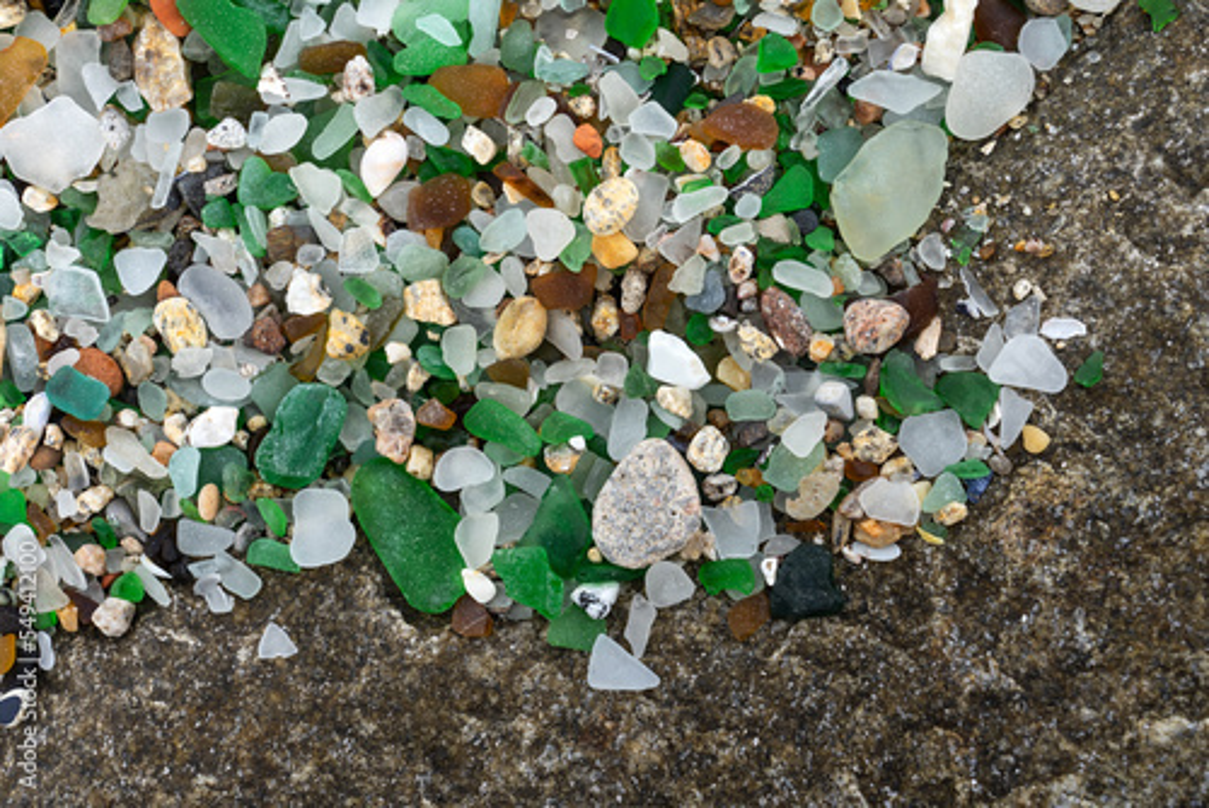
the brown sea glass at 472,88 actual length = 1.7 cm
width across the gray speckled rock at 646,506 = 2.2 cm
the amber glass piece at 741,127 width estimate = 0.9 cm
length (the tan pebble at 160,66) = 2.1 cm
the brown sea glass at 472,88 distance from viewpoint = 28.5 cm
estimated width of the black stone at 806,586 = 1.6 cm
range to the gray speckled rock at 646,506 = 27.0 cm
